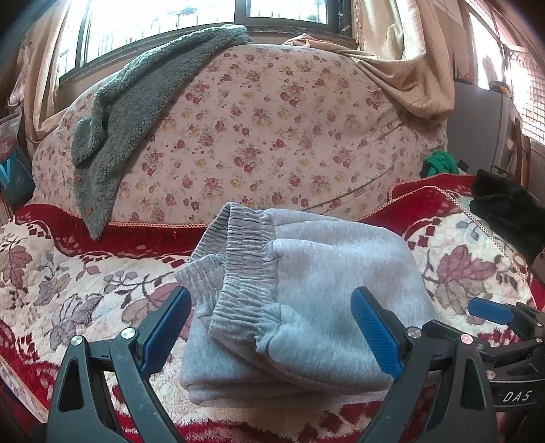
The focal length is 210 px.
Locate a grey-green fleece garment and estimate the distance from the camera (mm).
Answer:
[136, 112], 406 mm

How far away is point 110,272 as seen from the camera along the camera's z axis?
327 mm

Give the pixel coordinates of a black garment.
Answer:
[507,208]

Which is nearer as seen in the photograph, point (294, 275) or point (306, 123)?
point (294, 275)

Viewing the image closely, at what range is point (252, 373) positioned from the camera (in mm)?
136

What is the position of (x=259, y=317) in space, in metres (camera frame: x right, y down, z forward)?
(-0.009, 0.063, 0.140)

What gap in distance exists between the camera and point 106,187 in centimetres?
41.6

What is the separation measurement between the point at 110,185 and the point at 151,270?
0.940ft

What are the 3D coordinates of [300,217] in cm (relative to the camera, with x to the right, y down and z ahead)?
(3.2, -1.3, 22.8)

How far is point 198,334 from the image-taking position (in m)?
0.161

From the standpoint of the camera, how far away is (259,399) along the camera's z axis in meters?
0.144

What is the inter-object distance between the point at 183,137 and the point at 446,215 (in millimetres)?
669

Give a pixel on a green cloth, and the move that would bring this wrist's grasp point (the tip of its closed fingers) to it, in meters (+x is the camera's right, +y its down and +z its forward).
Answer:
[439,162], offset (0.560, -0.259, 0.371)

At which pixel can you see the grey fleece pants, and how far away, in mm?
[306, 300], 173 mm

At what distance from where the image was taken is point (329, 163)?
0.514m

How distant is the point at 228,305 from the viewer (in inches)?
5.57

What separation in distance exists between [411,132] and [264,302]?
2.316 ft

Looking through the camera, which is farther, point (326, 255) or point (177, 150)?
point (177, 150)

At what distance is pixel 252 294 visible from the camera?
158mm

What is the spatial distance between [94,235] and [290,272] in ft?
1.790

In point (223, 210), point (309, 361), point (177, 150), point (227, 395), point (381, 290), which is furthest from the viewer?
point (177, 150)
